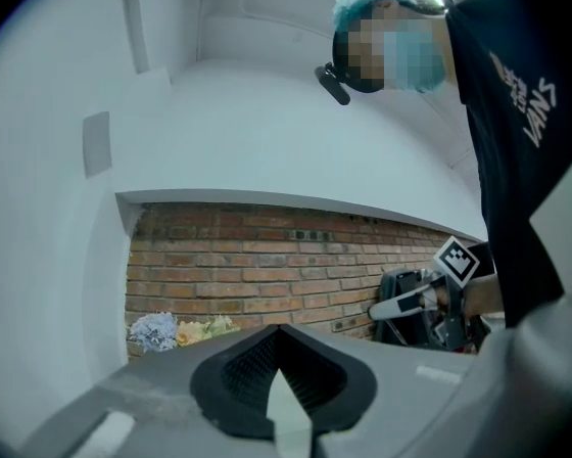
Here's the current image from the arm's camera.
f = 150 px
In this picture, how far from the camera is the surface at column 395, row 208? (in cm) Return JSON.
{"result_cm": 74}

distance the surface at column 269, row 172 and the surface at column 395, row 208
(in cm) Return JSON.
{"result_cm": 67}

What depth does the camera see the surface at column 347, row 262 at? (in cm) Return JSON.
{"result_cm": 70}

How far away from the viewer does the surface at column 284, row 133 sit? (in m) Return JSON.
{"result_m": 0.68}

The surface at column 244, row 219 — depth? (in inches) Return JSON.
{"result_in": 25}

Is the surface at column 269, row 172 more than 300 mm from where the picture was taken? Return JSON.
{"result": true}

